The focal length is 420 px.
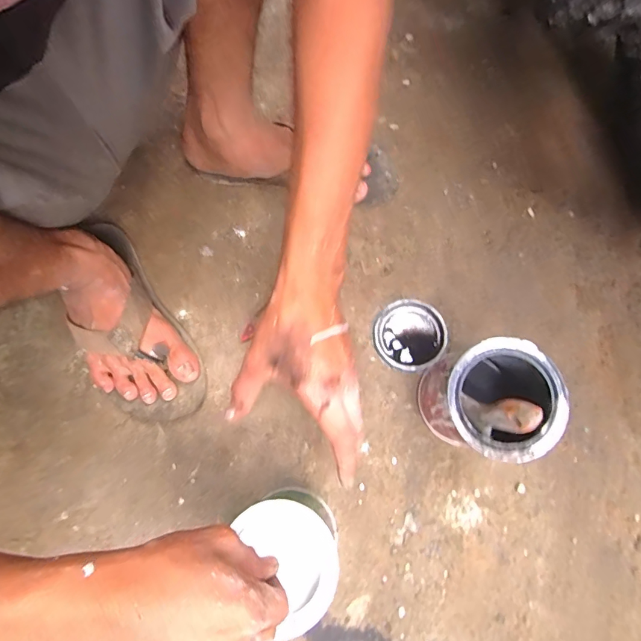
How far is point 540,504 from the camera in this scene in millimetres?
459

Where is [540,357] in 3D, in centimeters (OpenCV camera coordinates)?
(20.0, 3.4, 38.1)

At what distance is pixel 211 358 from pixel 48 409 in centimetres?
20.8

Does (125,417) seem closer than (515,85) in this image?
Yes

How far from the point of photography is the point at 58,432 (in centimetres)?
50.5

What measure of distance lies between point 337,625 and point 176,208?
54.8 centimetres

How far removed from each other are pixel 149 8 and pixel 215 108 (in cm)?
13.8

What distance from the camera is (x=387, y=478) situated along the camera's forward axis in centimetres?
47.7

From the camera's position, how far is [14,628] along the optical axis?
0.22 metres

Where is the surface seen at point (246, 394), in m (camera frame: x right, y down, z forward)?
(-0.062, 0.062, 0.351)

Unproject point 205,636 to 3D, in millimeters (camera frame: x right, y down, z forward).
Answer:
(-67, 182, 241)

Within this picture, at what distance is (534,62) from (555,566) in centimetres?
70.5

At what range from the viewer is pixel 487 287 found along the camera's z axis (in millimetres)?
537

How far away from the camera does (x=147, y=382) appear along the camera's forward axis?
0.49 metres

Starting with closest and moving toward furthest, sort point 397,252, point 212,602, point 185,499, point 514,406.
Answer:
1. point 212,602
2. point 514,406
3. point 185,499
4. point 397,252

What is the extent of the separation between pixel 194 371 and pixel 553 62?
701mm

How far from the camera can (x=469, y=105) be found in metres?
0.65

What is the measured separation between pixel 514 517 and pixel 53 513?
1.682 feet

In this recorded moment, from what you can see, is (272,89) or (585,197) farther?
(272,89)

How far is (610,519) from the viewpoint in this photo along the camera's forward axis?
17.90 inches

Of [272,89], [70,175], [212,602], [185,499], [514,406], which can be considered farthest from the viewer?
[272,89]

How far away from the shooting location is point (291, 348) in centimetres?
32.9

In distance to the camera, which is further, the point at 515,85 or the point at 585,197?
the point at 515,85
